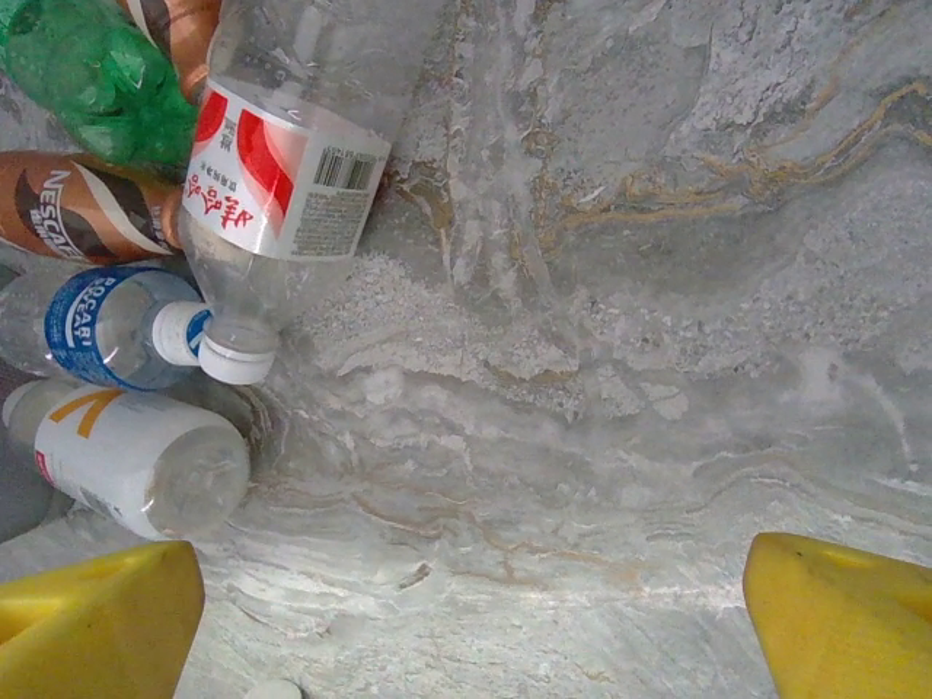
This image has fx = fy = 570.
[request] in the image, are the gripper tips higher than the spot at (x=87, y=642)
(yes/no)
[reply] Yes.
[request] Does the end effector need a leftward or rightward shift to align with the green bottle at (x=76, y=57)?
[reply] Easy: left.
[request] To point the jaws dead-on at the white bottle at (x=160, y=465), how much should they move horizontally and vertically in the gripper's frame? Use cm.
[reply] It's 14.1 cm to the left and 8.6 cm down in the gripper's frame.
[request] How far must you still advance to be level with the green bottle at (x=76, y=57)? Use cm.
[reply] Something like 21.6 cm.
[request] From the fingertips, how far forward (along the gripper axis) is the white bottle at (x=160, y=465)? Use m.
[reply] 0.143 m along the approach axis.
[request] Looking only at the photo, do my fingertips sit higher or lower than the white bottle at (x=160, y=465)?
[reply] The fingertips are lower in the photo.
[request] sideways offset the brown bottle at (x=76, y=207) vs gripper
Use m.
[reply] Roughly 0.189 m to the left.
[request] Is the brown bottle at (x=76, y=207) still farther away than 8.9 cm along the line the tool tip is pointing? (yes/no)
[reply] yes
